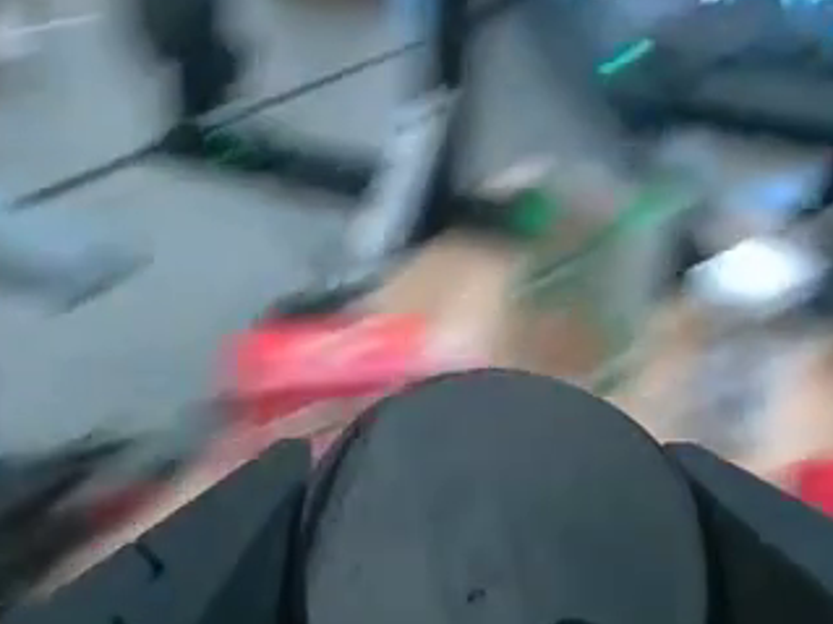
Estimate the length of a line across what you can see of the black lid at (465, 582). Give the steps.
Physical size ≈ 4.0 cm
Endpoints: (296, 582), (706, 582)
Apparent size = 706 - 296 = 410 px
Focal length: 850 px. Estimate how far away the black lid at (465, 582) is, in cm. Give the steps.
Distance = focal length × physical size / apparent size = 850 × 4.0 / 410 = 8.3 cm
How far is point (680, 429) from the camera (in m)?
0.487
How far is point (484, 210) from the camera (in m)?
0.696
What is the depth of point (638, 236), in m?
0.451
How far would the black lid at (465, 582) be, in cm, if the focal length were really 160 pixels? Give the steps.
Distance = focal length × physical size / apparent size = 160 × 4.0 / 410 = 1.6 cm
